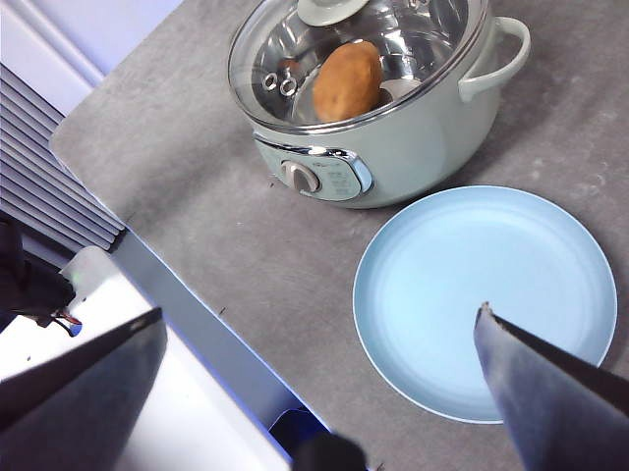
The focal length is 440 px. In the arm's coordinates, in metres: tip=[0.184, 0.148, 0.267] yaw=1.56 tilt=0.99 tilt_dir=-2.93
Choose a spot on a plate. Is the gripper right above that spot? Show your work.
Plate: at (483, 294)
Where the gripper would land: (424, 446)
Offset right in the picture ≈ 0.063 m
Offset up in the picture ≈ 0.114 m
Picture right, in the arm's axes = (cos(yaw), sin(yaw)) = (cos(1.56), sin(1.56)) = (0.011, 1.000)
Picture up, in the arm's axes = (-sin(yaw), cos(yaw)) = (-1.000, 0.011)
Move = offset right × picture right + offset up × picture up = 0.063 × (0.011, 1.000) + 0.114 × (-1.000, 0.011) = (-0.113, 0.064) m
Goal = tip + move = (0.184, 0.148) + (-0.113, 0.064) = (0.071, 0.212) m
Distance to move = √((-0.113)² + 0.064²) = 0.130 m
Lined up (within 0.02 m)? 0.130 ≥ 0.02, so no
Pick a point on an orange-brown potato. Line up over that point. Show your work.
Orange-brown potato: at (346, 80)
Where the gripper would land: (424, 446)
Offset right in the picture ≈ -0.025 m
Offset up in the picture ≈ 0.297 m
Picture right, in the arm's axes = (cos(yaw), sin(yaw)) = (cos(1.56), sin(1.56)) = (0.011, 1.000)
Picture up, in the arm's axes = (-sin(yaw), cos(yaw)) = (-1.000, 0.011)
Move = offset right × picture right + offset up × picture up = -0.025 × (0.011, 1.000) + 0.297 × (-1.000, 0.011) = (-0.297, -0.022) m
Goal = tip + move = (0.184, 0.148) + (-0.297, -0.022) = (-0.113, 0.126) m
Distance to move = √((-0.297)² + (-0.022)²) = 0.298 m
Lined up already (within 0.02 m)? 0.298 ≥ 0.02, so no
